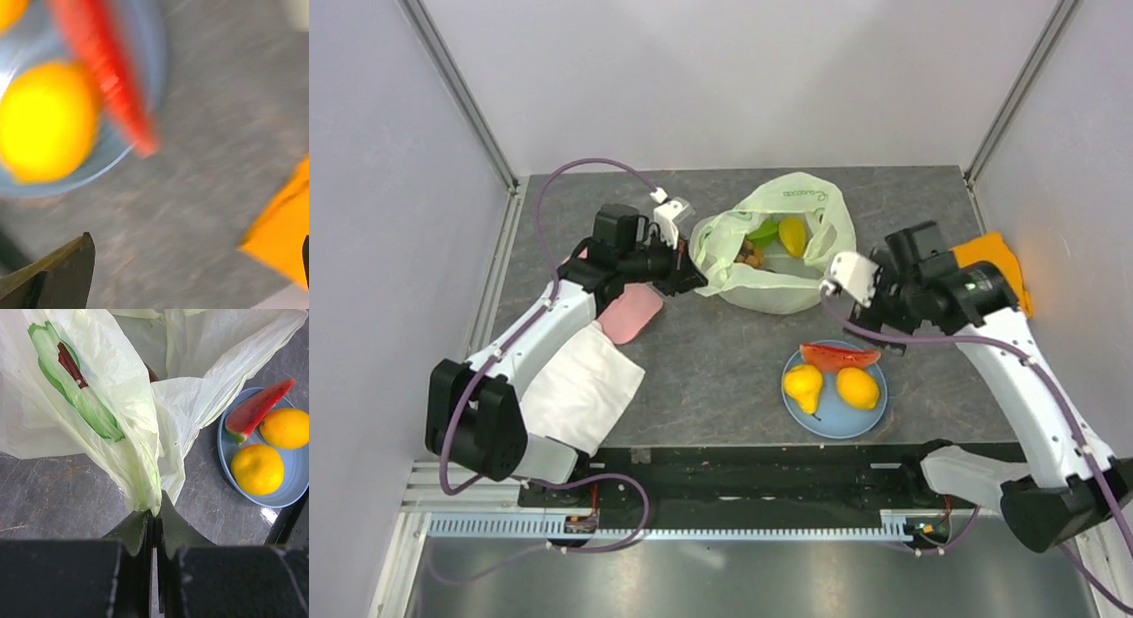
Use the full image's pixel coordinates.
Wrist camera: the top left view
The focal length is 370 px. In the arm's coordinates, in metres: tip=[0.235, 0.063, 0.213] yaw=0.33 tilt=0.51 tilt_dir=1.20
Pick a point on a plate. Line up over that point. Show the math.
Plate: pixel (155, 69)
Spot straight below the gripper: (133, 137)
Offset right in the picture ~ 0.034 m
Offset up in the picture ~ 0.034 m
Picture right, in the arm's axes = (cos(yaw), sin(yaw)) = (cos(0.33), sin(0.33)) = (0.946, 0.324)
Picture up, in the arm's axes = (-sin(yaw), cos(yaw)) = (-0.324, 0.946)
Move = offset right * picture right + offset up * picture up = 0.034 * (0.946, 0.324) + 0.034 * (-0.324, 0.946) = (0.021, 0.043) m
New position = tip + move = (0.235, 0.063) + (0.021, 0.043) = (0.256, 0.106) m
Length of the move = sqrt(0.021**2 + 0.043**2) = 0.048 m
Already lined up (within 0.02 m)? 0.048 >= 0.02, so no
